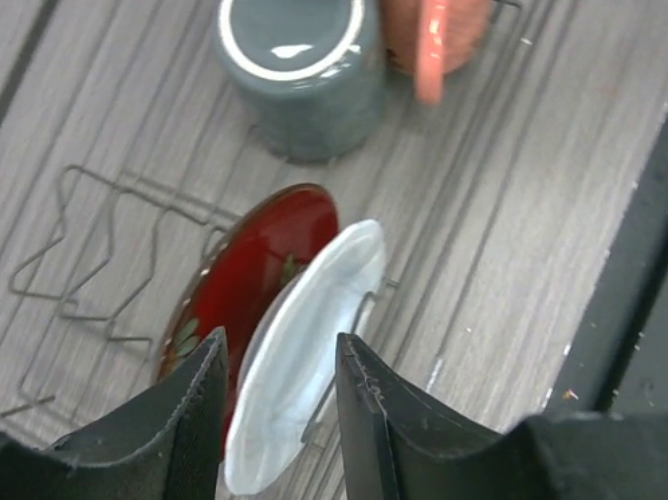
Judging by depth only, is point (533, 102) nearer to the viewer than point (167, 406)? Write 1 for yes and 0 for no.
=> 0
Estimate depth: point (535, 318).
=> 32.9 centimetres
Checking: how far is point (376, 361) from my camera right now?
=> 11.5 centimetres
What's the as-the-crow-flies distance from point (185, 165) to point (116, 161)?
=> 5.5 centimetres
